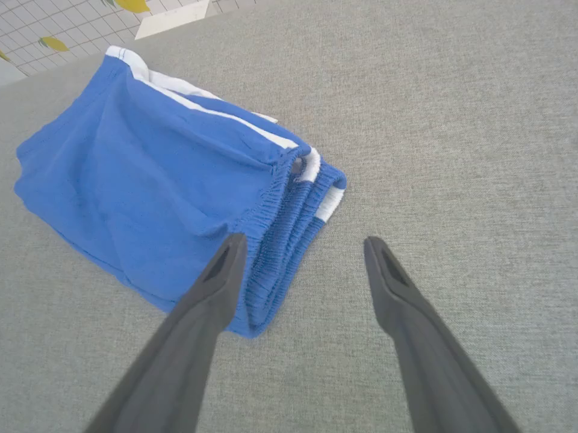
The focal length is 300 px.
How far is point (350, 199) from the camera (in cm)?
18.6
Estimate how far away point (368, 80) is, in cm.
21.9
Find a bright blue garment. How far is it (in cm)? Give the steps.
Pixel: (161, 170)
Edges: (117, 278), (225, 101)
Apparent size = √((225 - 117)² + (278 - 101)²) = 207 px
Physical size ≈ 14.4 cm
Distance from the camera = focal length × physical size / apparent size = 300 × 14.4 / 207 = 20.9 cm
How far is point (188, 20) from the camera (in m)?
0.76
